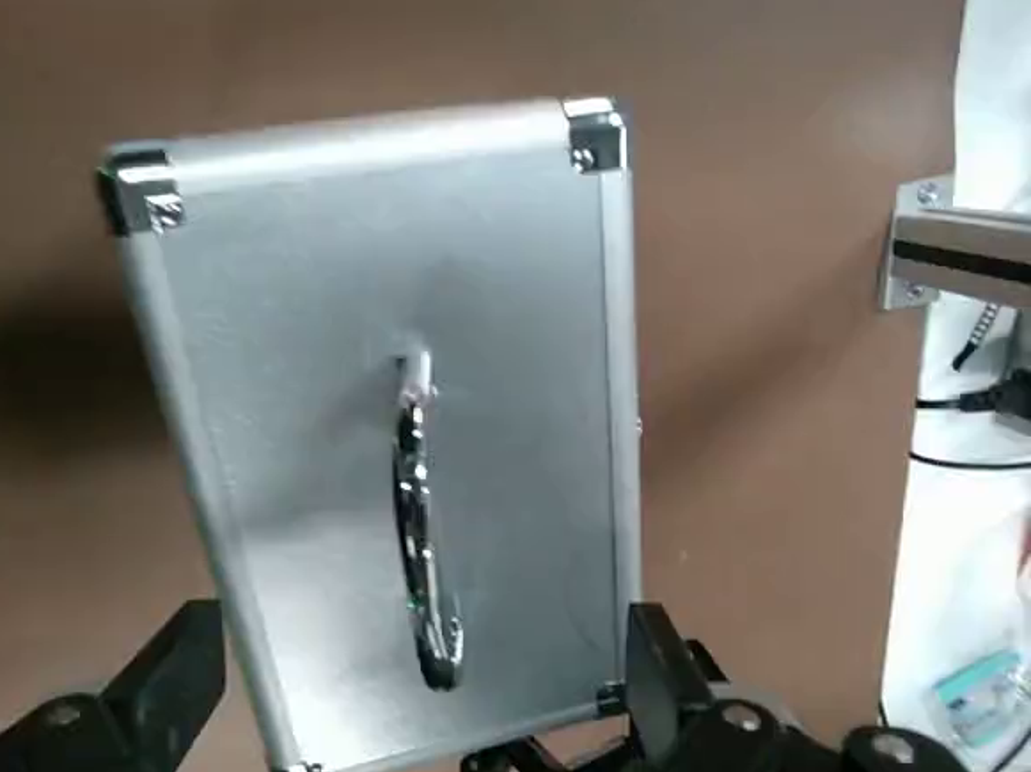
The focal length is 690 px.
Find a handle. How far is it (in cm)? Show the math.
Position in the image: (437, 627)
Edge pixels: (403, 356), (442, 690)
Span in pixels = sqrt((442 - 403)^2 + (690 - 356)^2) = 336 px
Physical span: about 11.0 cm
Depth = focal length * physical span / span in pixels = 690 * 11.0 / 336 = 22.6 cm
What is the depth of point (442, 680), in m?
0.225
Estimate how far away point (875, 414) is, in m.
0.465
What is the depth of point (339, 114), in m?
0.332
